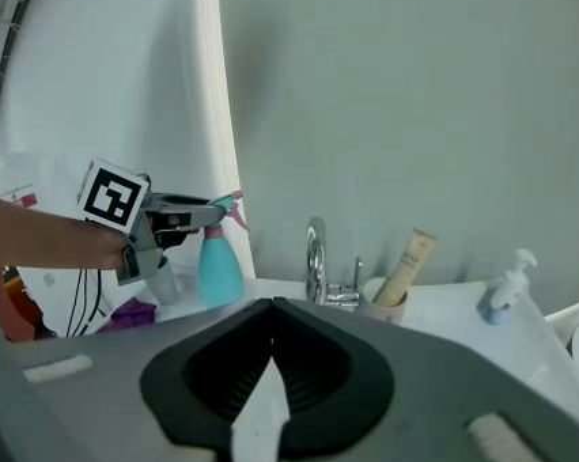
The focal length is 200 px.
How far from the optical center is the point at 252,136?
512 millimetres

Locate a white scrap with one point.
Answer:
[261, 425]

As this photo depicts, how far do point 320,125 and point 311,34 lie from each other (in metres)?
0.231

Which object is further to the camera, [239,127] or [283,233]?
[283,233]

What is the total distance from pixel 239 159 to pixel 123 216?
16.18 inches

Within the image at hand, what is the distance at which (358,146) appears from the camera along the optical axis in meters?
0.461

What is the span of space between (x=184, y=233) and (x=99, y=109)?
2.053 feet

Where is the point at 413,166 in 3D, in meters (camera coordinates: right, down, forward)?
(0.308, -0.148, 0.451)

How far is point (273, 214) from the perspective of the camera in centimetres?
60.2

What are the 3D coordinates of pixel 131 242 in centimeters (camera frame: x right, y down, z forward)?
(-19.3, 2.1, 21.4)

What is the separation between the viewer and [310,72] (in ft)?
1.326

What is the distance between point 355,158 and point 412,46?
30.6 centimetres

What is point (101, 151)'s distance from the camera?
512 mm

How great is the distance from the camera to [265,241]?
2.144ft

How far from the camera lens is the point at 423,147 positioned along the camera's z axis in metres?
0.426

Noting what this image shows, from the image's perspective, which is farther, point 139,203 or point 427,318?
point 427,318

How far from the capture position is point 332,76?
1.308 feet

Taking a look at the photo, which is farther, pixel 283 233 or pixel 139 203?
pixel 283 233
